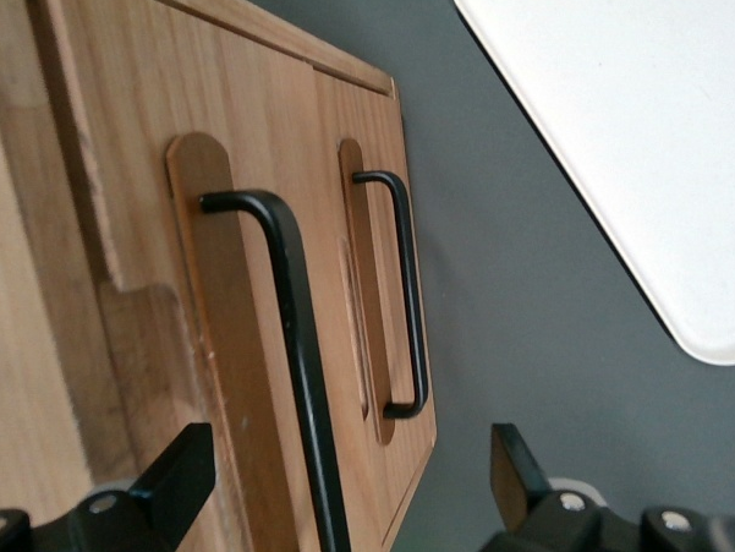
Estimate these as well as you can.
Between point (651, 156) and point (471, 495), how much farther out is the latter?
Options: 122 mm | 74 mm
122 mm
Between point (188, 135) and point (638, 477), how much farther out is the latter?
Options: 241 mm | 126 mm
241 mm
Between point (564, 503) and point (613, 179), how much farther out is the latter?
Options: 265 mm | 130 mm | 31 mm | 64 mm
265 mm
i need the depth for point (586, 324)
Options: 392 mm | 234 mm
392 mm
Distance of point (613, 179) relative to point (471, 495)?
Options: 942 mm | 325 mm | 1603 mm | 553 mm
325 mm
